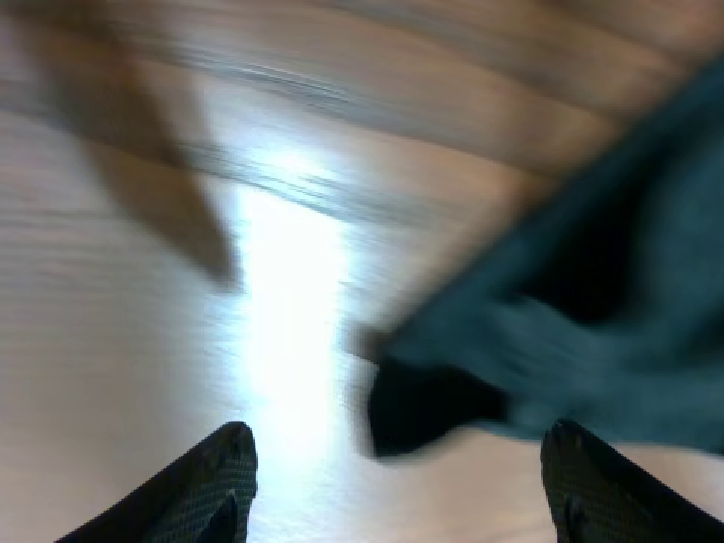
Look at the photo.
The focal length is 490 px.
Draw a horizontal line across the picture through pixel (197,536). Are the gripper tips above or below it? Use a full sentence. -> The gripper tips appear above pixel (197,536) in the picture.
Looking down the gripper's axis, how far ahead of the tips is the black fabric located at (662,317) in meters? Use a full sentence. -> The approach depth from the fingertips to the black fabric located at (662,317) is about 0.056 m.
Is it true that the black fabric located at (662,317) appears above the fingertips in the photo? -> Yes.
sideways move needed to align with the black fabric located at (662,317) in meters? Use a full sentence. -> I need to move sideways to line up with the black fabric located at (662,317), and the move is 0.080 m right.
